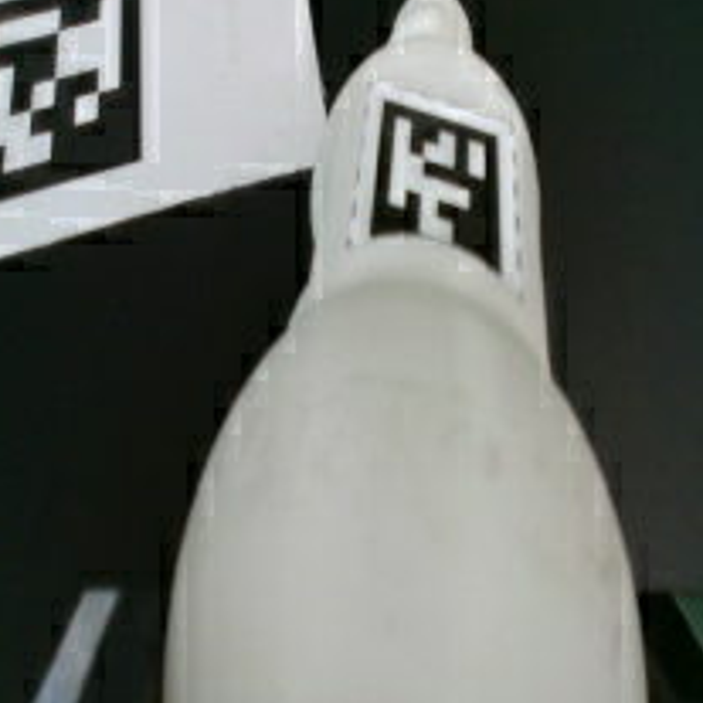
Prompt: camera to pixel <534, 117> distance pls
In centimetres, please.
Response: Roughly 15.3 centimetres.

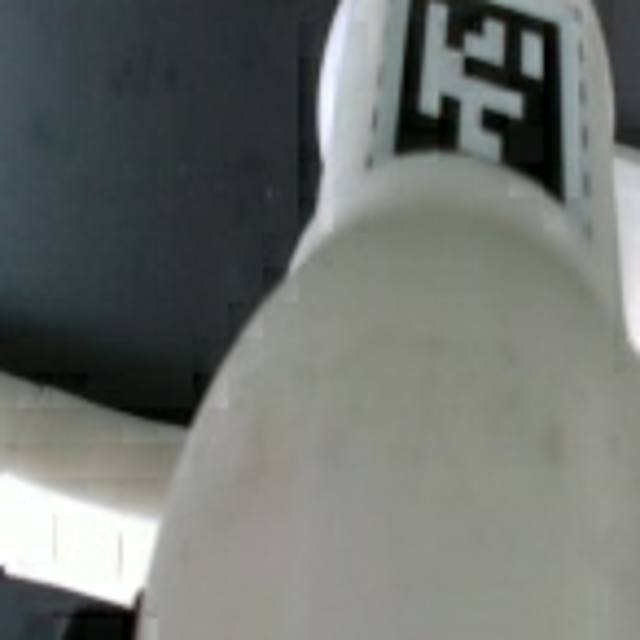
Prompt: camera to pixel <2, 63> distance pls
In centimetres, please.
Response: Roughly 21.8 centimetres.

